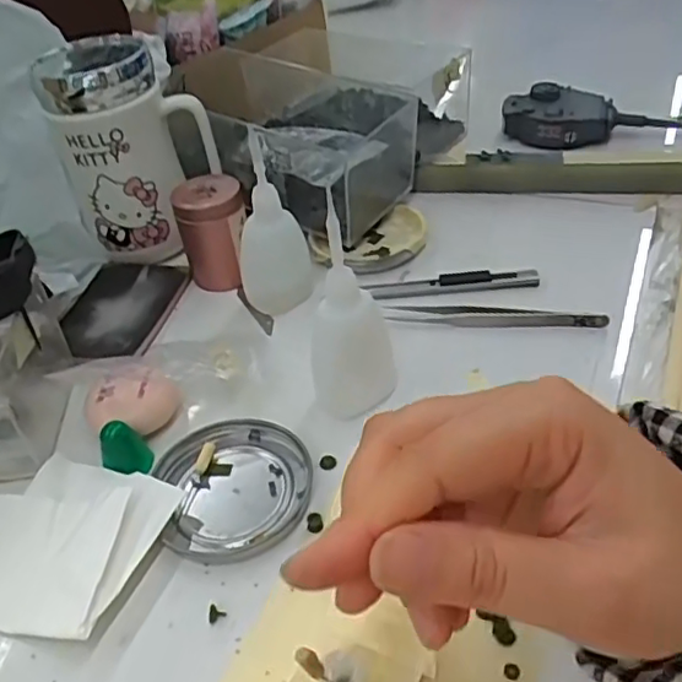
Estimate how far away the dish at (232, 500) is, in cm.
34.6
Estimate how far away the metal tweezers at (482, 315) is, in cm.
41.6
